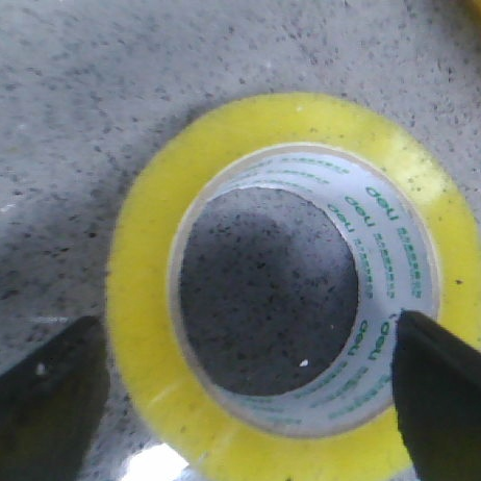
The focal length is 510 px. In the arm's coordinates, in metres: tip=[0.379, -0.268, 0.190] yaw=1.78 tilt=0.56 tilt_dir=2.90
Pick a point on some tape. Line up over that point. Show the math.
Tape: pixel (324, 439)
Going straight down, the gripper lands at: (193, 347)
Offset right in the picture ~ 0.027 m
Offset up in the picture ~ -0.020 m
Picture right, in the arm's axes = (cos(yaw), sin(yaw)) = (cos(1.78), sin(1.78)) = (-0.208, 0.978)
Picture up, in the arm's axes = (-sin(yaw), cos(yaw)) = (-0.978, -0.208)
Move = offset right * picture right + offset up * picture up = 0.027 * (-0.208, 0.978) + (-0.020) * (-0.978, -0.208) = (0.014, 0.031) m
Goal = tip + move = (0.379, -0.268) + (0.014, 0.031) = (0.393, -0.237) m
Distance to move = sqrt(0.014**2 + 0.031**2) = 0.034 m
Lined up before the move (within 0.02 m)? 0.034 >= 0.02, so no
